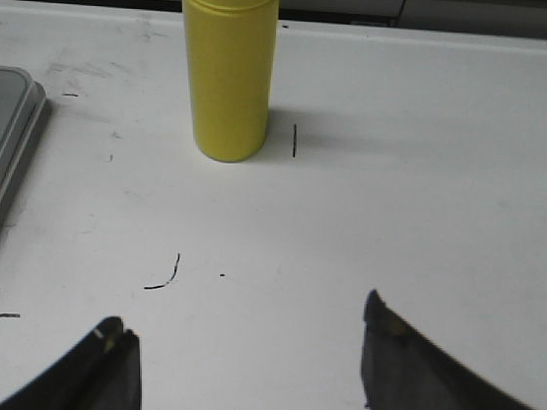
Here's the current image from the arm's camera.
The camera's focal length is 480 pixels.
Query: Which way should I jog the tool to line it up with the bottle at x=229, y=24, left or right?
Result: left
Query: Project the fingertip-to-bottle vector onto the approach axis: how long is it, in centimeters? Just the number.
Result: 20.9
Query: In the wrist cam, what up/down offset separates the end effector's pointing axis from the bottle, in centimeters? Just the number. Use signs: + is down.
Result: -7.5
